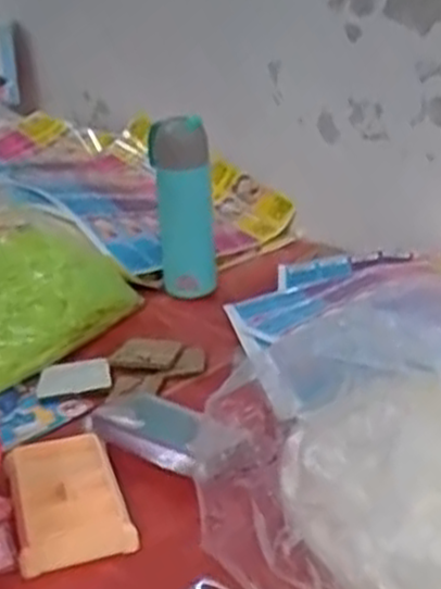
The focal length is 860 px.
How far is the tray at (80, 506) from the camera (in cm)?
66.1
